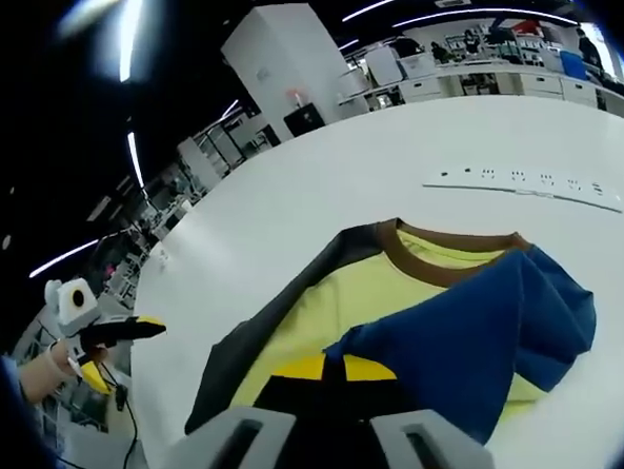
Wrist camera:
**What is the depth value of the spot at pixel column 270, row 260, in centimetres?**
It's about 31.5 cm away.

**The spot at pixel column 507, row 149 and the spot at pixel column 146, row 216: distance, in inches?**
roughly 236.3 in

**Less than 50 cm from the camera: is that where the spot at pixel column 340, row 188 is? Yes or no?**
yes

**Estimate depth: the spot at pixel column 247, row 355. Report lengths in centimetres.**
Somewhere near 17.9 cm.

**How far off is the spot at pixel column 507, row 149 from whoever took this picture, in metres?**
It's about 0.222 m away.

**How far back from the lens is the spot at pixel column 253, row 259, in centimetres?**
Close to 34.6 cm.

